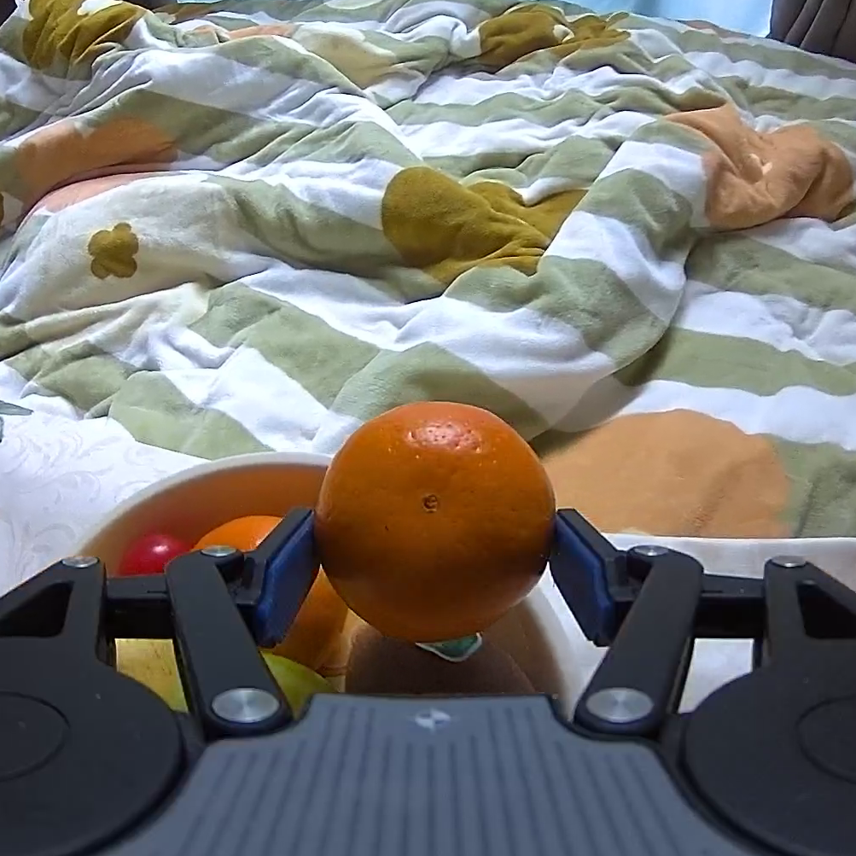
1. For this photo, is the large orange at <433, 529> or the bowl at <210, 494> closer to the camera?
large orange
2. Before I do anything, I need to know how wide the large orange at <433, 529> is. In inches, please. Digits only.
1.9
3. Any idea how far the large orange at <433, 529> is from the bowl at <210, 494>? In inches, please. Digits only.
4.9
